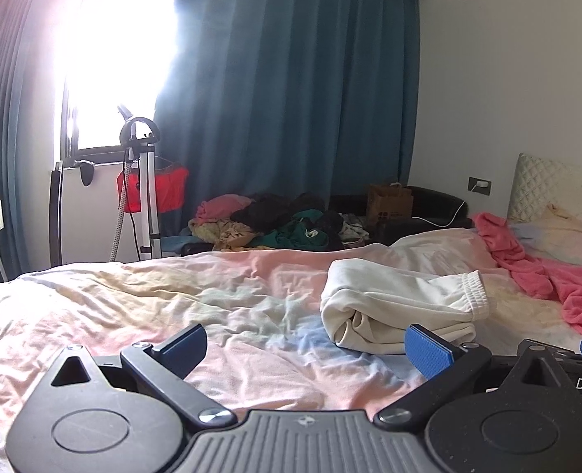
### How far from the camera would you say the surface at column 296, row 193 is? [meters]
approximately 1.93 meters

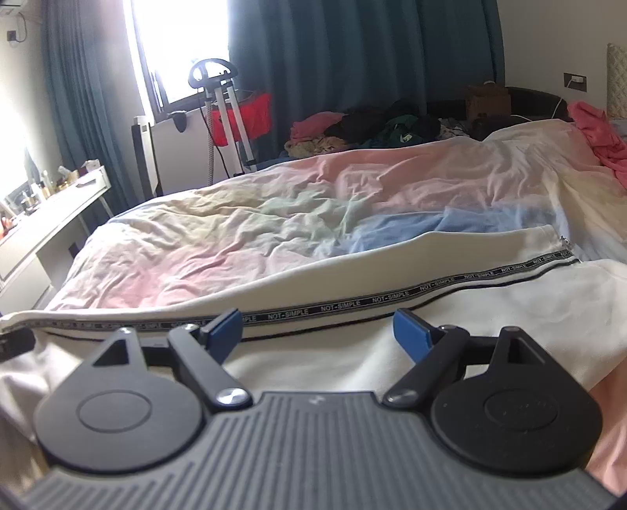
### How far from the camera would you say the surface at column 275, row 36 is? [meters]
approximately 1.34 meters

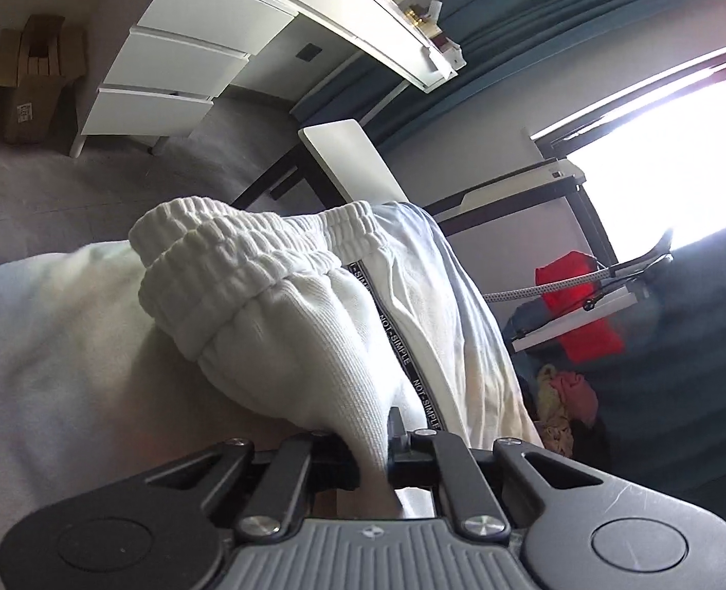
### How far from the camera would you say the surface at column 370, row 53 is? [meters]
approximately 1.07 meters

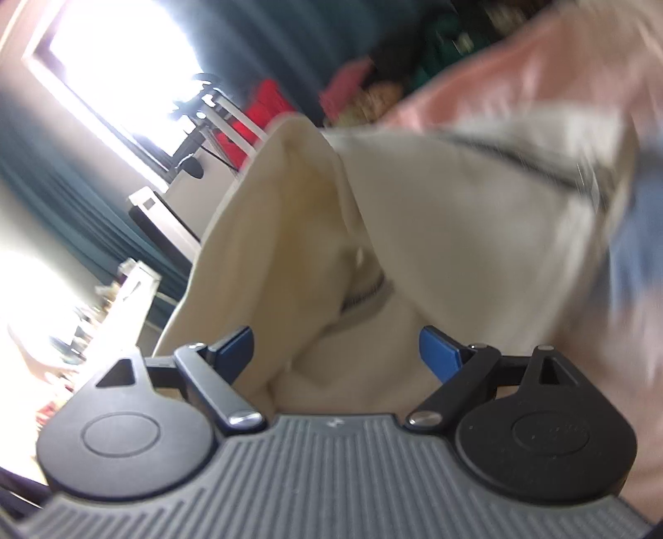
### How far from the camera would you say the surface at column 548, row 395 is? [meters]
approximately 0.06 meters

